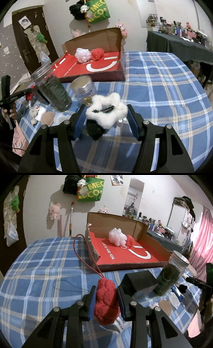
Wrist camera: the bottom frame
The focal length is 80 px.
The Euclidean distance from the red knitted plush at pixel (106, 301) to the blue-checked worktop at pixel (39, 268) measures 22 cm.
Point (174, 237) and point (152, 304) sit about 170 cm from each other.
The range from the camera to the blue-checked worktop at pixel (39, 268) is 19 cm.
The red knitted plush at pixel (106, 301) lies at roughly 10 cm from the camera.
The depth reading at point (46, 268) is 19 cm.
